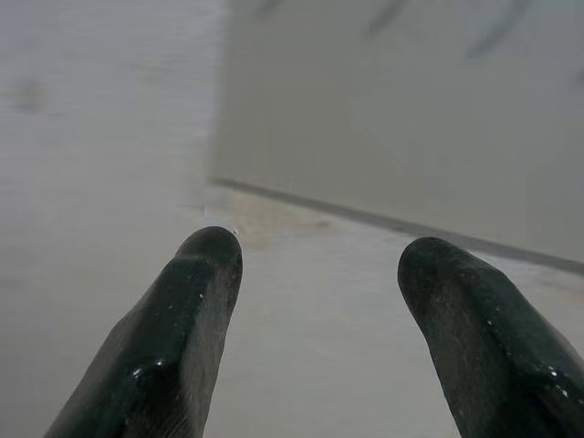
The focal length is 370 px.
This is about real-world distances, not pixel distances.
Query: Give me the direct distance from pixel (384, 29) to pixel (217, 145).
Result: 13.8 cm
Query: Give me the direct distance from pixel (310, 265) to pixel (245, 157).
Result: 10.5 cm
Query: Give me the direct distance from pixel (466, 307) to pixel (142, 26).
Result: 27.1 cm
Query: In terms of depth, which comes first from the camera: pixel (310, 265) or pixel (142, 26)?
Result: pixel (142, 26)
